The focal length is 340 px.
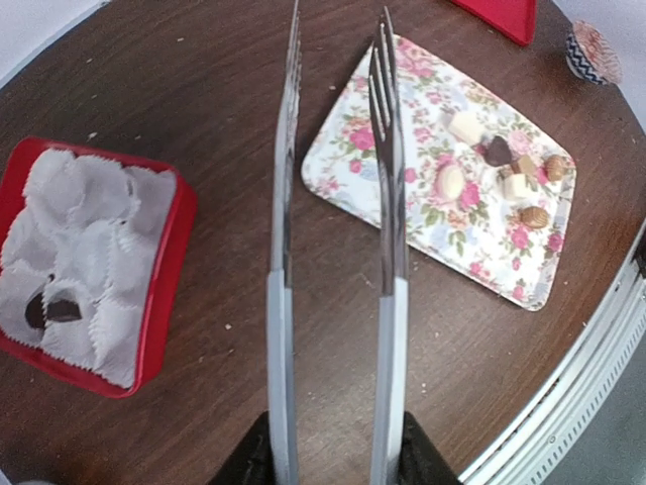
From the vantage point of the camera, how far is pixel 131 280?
256 millimetres

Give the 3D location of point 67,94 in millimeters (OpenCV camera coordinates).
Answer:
(-293, -175, 269)

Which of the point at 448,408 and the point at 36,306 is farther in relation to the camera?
the point at 448,408

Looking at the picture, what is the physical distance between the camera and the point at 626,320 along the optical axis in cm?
36.8

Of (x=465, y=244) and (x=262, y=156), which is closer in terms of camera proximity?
(x=262, y=156)

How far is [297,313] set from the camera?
0.963 ft

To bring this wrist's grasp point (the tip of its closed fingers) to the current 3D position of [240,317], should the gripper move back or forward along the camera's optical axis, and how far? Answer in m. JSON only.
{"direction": "forward", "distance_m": 0.192}

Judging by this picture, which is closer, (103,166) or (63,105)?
(103,166)

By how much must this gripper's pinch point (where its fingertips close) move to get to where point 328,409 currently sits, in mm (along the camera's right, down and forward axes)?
(-4, 91, 197)

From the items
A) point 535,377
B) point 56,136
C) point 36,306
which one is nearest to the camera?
point 36,306

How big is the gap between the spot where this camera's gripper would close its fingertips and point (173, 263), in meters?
0.210

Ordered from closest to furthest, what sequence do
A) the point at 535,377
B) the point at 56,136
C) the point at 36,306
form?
1. the point at 36,306
2. the point at 56,136
3. the point at 535,377

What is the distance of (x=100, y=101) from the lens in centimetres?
27.6

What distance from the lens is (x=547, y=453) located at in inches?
12.83

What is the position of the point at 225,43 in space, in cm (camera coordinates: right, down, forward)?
(-11.4, -22.2, 30.5)

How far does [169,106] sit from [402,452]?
34.1cm

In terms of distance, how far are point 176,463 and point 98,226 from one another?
0.753 feet

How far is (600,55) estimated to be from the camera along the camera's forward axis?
345mm

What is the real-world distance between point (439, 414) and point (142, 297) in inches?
11.85

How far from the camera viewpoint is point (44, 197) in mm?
235

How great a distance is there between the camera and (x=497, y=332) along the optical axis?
1.072 feet

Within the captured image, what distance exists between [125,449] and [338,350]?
0.236 metres

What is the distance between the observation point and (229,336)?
0.282 meters

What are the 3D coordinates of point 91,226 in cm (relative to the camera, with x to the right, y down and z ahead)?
(-20.8, -2.2, 24.3)

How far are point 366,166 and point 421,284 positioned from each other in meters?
0.123

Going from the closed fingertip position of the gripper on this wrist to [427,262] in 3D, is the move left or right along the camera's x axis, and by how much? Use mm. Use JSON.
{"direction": "right", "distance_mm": 91}

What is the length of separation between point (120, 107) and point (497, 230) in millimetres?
414
